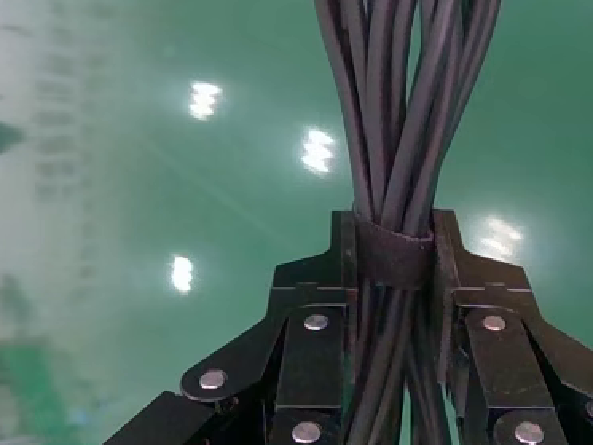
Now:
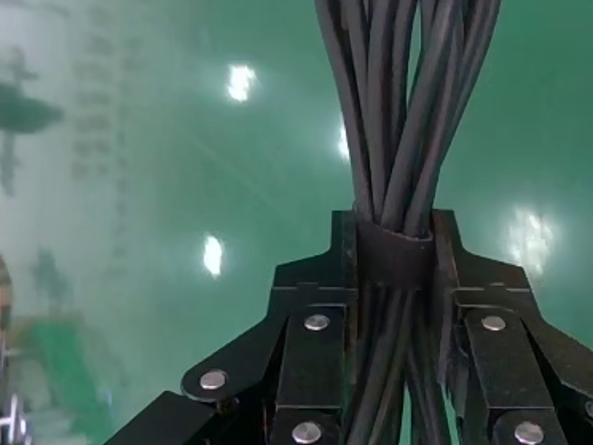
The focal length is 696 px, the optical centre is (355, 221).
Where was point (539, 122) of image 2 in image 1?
[487, 109]
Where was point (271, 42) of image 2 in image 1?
[238, 56]
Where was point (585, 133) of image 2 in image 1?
[529, 117]
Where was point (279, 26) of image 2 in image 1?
[240, 32]
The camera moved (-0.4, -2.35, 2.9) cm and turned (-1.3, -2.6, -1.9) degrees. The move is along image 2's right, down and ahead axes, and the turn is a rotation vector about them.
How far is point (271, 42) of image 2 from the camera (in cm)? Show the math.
Match in image 1: (238, 56)
Lens distortion: small
Without the rotation = (238, 56) rotated by (1.3, 2.6, 1.9) degrees = (275, 37)
Shift in y = 37 - 42 = -5 px, too small to triangulate
Estimated depth ≈ 86.1 cm
